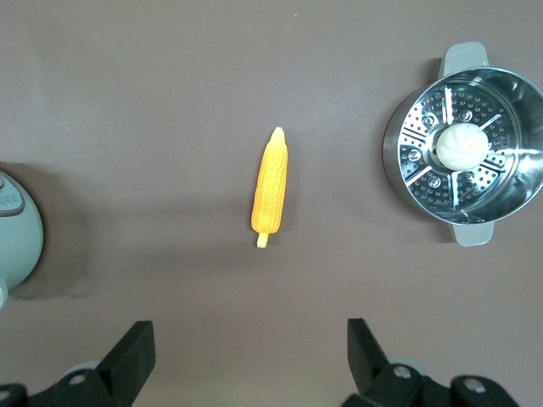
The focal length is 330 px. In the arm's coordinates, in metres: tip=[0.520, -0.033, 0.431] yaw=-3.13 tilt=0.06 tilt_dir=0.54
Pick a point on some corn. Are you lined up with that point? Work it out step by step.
Corn: pixel (266, 208)
Spot straight below the gripper: (276, 206)
Gap right in the picture: about -0.016 m
Gap up in the picture: about -0.003 m
Picture right, in the arm's axes = (cos(yaw), sin(yaw)) = (cos(-3.13), sin(-3.13)) = (-1.000, -0.012)
Picture up, in the arm's axes = (-sin(yaw), cos(yaw)) = (0.012, -1.000)
Move = gap right * picture right + gap up * picture up = -0.016 * (-1.000, -0.012) + (-0.003) * (0.012, -1.000) = (0.016, 0.003) m
New position = tip + move = (0.520, -0.033) + (0.016, 0.003) = (0.536, -0.030) m
Distance to move = sqrt(0.016^2 + 0.003^2) = 0.016 m
Lined up (within 0.02 m)? 0.016 < 0.02, so yes
